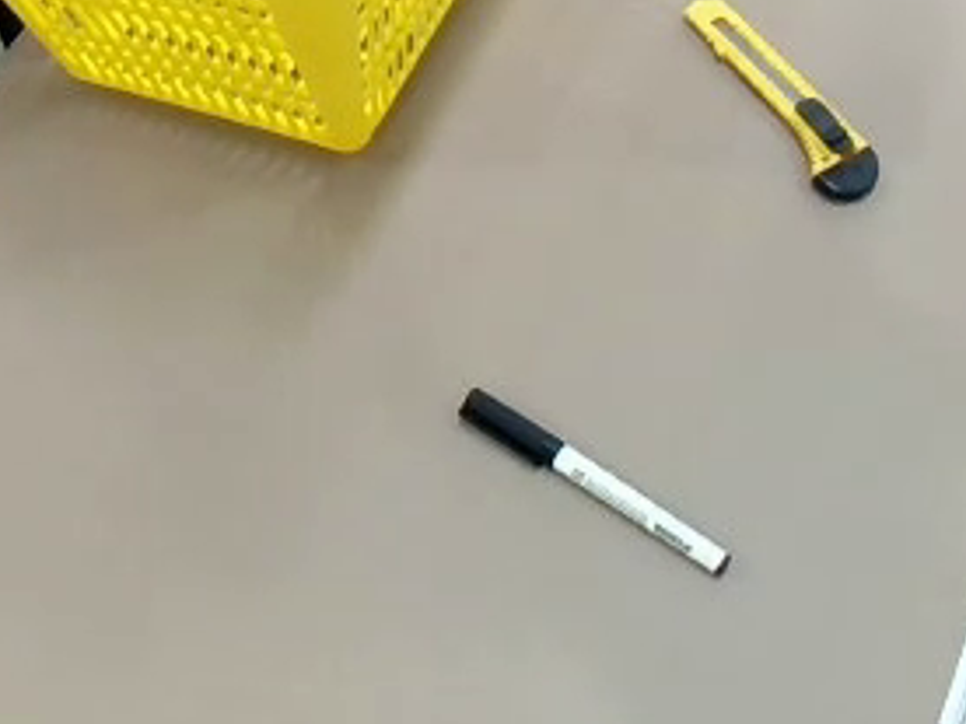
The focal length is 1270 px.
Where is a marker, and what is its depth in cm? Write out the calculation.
Position in the image: (502, 424)
Edge pixels: (467, 402), (728, 565)
Size in pixels = √((728 - 467)² + (565 - 402)²) = 308 px
Real size ≈ 13.5 cm
Depth = focal length × real size / size in pixels = 1270 × 13.5 / 308 = 55.7 cm
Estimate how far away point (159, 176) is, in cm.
65.1
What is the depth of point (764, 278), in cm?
57.4
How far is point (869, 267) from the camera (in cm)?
56.8
